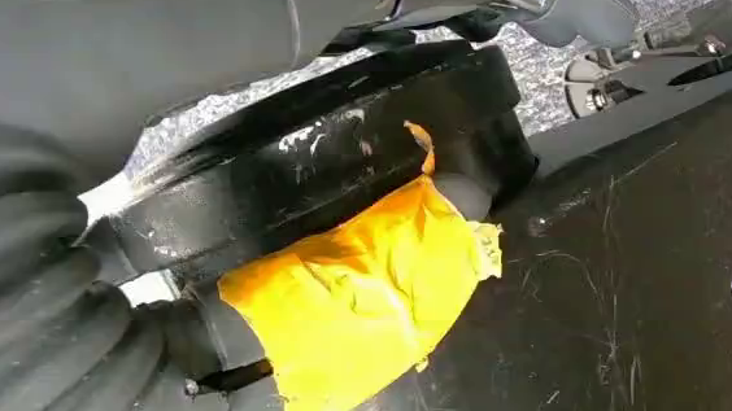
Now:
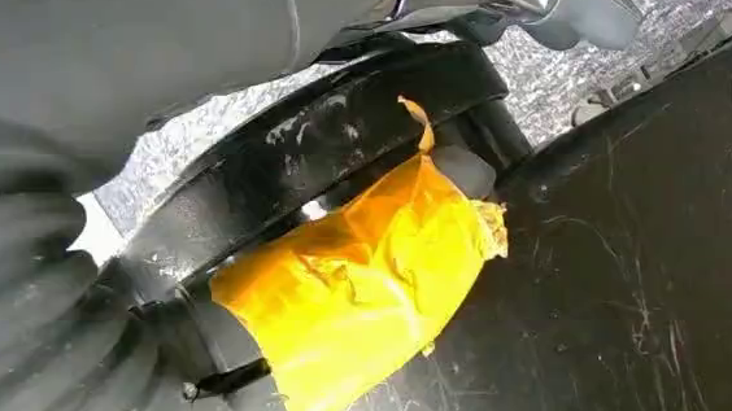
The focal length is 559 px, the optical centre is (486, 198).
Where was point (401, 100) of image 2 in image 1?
[407, 124]
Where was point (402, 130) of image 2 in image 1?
[412, 151]
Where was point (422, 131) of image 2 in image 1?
[425, 156]
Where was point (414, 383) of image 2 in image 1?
[394, 396]
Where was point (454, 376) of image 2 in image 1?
[431, 393]
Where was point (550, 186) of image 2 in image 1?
[548, 219]
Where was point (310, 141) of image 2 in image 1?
[324, 153]
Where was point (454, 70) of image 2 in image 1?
[470, 88]
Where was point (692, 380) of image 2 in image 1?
[643, 408]
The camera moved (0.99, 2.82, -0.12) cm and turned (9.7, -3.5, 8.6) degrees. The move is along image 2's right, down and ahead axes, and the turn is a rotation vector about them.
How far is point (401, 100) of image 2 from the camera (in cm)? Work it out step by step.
Match in image 1: (407, 124)
Lens distortion: small
Without the rotation = (407, 124) rotated by (-9.7, 3.5, -8.6) degrees = (439, 229)
Parallax in y = 229 - 100 = 129 px
Pixels from centre = 229 - 198 = 31 px
Depth = (focal length * move down - pixels from centre * move ahead) / parallax = (559 * 2.82 - 31 * (-0.12)) / 129 = (1576.38 - (-3.72)) / 129 = 1580.1 / 129 = 12.2 cm
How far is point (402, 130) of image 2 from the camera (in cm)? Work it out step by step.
Match in image 1: (412, 151)
Lens distortion: small
Without the rotation = (412, 151) rotated by (-9.7, 3.5, -8.6) degrees = (447, 255)
Parallax in y = 255 - 130 = 125 px
Pixels from centre = 255 - 198 = 57 px
Depth = (focal length * move down - pixels from centre * move ahead) / parallax = (559 * 2.82 - 57 * (-0.12)) / 125 = (1576.38 - (-6.84)) / 125 = 1583.22 / 125 = 12.7 cm
